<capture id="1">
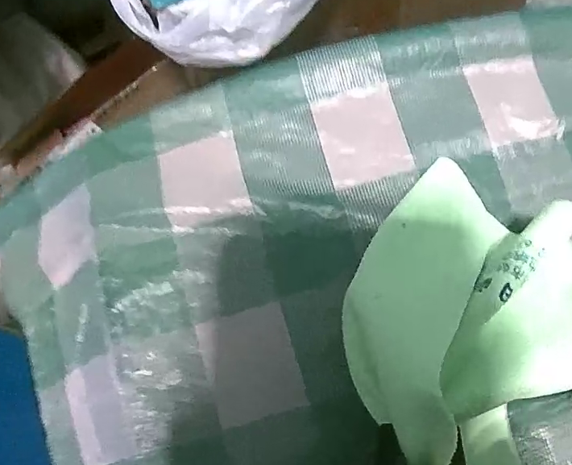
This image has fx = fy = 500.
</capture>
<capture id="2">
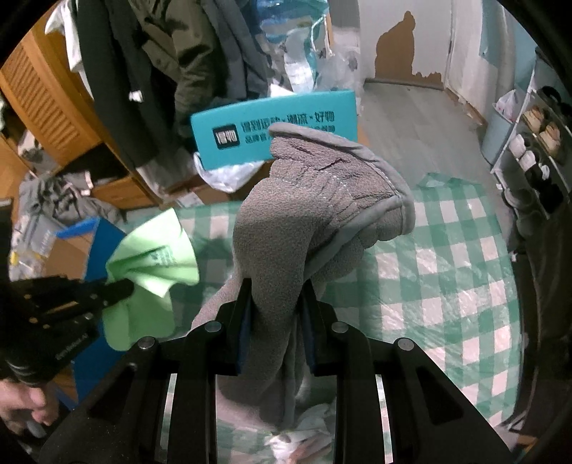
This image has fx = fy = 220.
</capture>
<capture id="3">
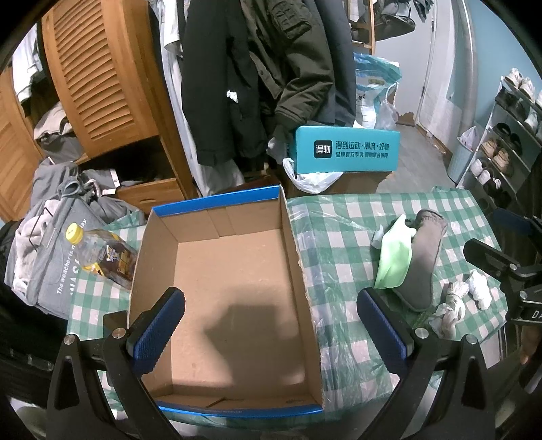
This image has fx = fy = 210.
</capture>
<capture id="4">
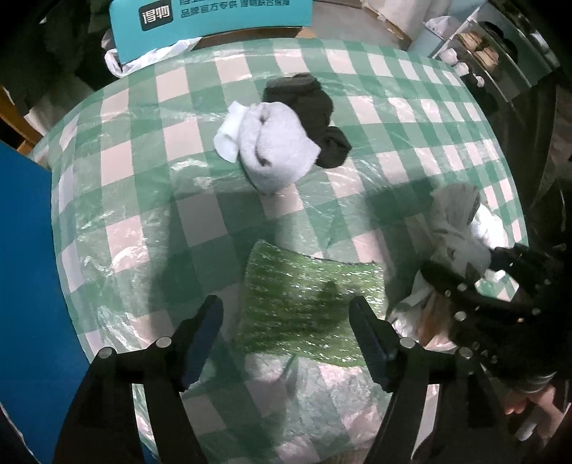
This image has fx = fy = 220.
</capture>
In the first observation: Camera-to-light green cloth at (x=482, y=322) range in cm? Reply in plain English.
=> Looks like 11.7cm.
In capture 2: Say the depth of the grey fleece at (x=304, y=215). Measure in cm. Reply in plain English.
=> Roughly 9.5cm from the viewpoint.
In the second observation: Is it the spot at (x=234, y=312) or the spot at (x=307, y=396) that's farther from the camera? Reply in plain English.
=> The spot at (x=307, y=396) is farther.
